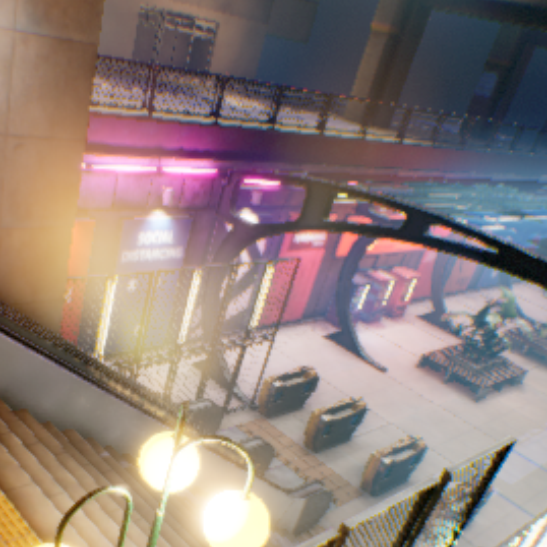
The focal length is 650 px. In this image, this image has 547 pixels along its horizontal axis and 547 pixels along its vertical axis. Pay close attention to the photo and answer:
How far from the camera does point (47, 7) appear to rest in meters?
10.4

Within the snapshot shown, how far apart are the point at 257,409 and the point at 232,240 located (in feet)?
16.8

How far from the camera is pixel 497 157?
33.7m

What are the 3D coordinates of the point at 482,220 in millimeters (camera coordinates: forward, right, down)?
(17877, 5065, -1075)

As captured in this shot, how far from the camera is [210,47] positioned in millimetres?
45865

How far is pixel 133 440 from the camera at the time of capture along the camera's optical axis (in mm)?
8922

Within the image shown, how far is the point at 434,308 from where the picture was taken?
31577 mm

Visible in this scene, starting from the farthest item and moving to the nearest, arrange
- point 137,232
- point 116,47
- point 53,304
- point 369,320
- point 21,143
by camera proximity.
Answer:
point 116,47 > point 369,320 > point 137,232 > point 53,304 > point 21,143

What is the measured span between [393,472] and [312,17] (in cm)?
4083

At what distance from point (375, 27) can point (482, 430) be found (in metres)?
25.4

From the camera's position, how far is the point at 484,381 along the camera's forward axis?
26678 mm

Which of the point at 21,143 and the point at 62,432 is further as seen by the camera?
the point at 21,143

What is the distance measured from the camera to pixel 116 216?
18.3 metres

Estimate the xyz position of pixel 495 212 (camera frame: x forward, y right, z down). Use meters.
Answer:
(18.69, 5.58, -1.32)

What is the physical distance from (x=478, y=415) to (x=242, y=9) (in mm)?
32898

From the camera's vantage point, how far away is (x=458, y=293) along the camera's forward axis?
3736 centimetres

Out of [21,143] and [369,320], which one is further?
[369,320]

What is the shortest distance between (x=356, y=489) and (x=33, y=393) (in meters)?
12.1

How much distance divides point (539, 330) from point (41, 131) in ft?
88.4

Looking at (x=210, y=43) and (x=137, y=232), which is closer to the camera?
(x=137, y=232)

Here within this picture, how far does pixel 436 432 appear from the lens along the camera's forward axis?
21749mm

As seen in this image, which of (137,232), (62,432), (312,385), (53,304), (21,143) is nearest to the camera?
(62,432)

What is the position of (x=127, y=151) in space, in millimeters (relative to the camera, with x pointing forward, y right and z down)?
(17790, -3936, -3065)
